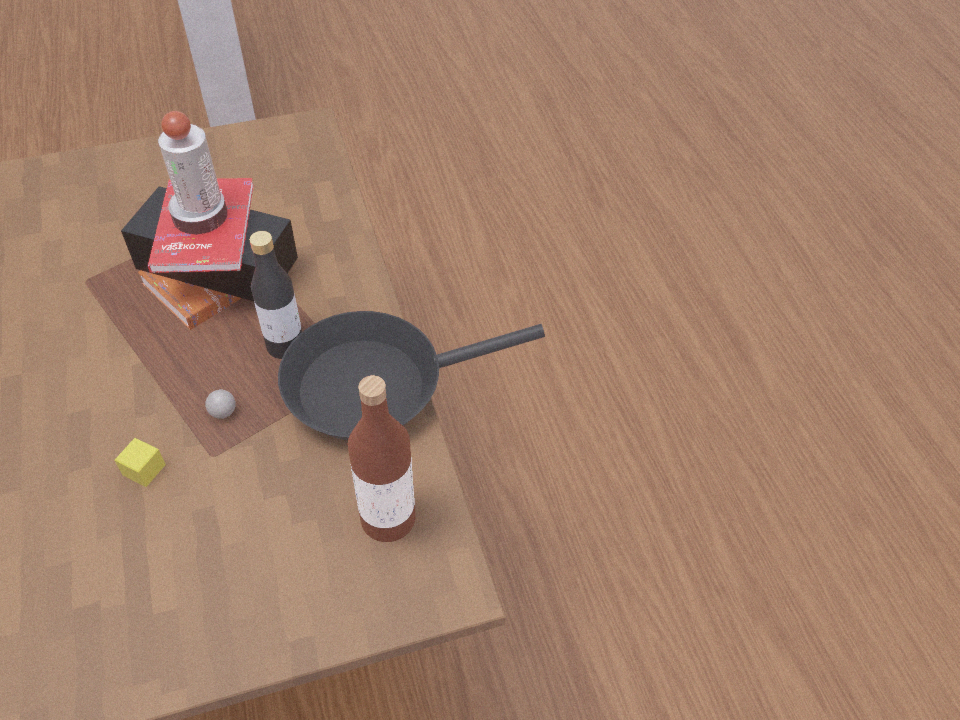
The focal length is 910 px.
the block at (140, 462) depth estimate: 1.25 metres.
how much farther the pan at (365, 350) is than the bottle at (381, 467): 0.35 metres.
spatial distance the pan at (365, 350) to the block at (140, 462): 0.37 metres.
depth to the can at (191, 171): 1.32 metres.
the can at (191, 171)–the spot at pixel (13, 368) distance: 0.42 metres.
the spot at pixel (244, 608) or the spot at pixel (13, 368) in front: The spot at pixel (244, 608).
